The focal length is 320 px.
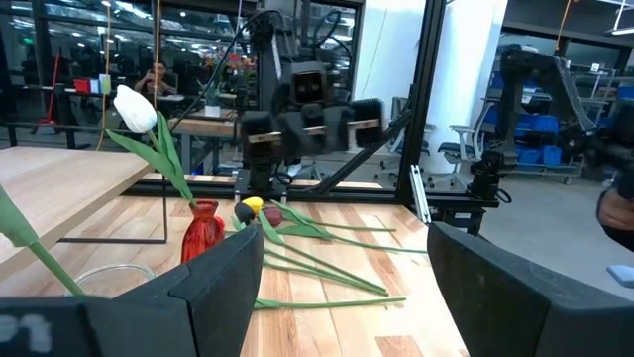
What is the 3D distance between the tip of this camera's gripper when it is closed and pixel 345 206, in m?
0.68

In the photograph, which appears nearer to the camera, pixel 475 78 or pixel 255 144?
pixel 255 144

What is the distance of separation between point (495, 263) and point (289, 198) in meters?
0.72

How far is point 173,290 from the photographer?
6.2cm

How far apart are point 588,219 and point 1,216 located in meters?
4.79

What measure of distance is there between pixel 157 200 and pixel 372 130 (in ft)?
1.71

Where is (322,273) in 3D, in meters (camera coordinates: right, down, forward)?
(0.005, 0.141, 0.494)

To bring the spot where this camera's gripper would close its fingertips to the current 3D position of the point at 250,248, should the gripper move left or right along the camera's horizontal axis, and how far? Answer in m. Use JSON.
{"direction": "left", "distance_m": 0.029}

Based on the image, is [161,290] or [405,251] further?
[405,251]

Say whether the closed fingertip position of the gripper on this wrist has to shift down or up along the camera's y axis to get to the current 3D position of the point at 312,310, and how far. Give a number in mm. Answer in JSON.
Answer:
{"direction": "down", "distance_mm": 147}

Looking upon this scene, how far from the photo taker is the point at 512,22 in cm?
447.4

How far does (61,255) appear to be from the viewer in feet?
1.53

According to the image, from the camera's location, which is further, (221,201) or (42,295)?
(221,201)

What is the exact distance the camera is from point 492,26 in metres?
4.14

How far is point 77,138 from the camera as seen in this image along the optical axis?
12.812 ft

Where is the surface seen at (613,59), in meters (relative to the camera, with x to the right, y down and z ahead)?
(4.240, -1.760, 4.564)

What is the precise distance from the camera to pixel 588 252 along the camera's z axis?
2.78 metres

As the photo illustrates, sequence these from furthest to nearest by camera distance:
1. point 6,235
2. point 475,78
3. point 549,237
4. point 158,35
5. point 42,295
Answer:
point 475,78 → point 158,35 → point 549,237 → point 42,295 → point 6,235

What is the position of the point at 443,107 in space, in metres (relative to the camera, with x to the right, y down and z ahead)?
(1.769, -1.050, 4.550)

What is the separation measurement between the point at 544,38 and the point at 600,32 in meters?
0.75

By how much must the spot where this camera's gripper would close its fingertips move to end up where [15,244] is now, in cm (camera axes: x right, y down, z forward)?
(-18.8, 1.8, 7.7)

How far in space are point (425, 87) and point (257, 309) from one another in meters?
0.62

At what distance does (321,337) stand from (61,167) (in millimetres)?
375

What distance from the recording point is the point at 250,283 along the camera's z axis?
90mm

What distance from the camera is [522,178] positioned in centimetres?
512.8

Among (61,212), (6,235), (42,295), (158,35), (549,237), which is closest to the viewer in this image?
(6,235)

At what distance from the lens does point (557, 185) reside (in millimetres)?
5086
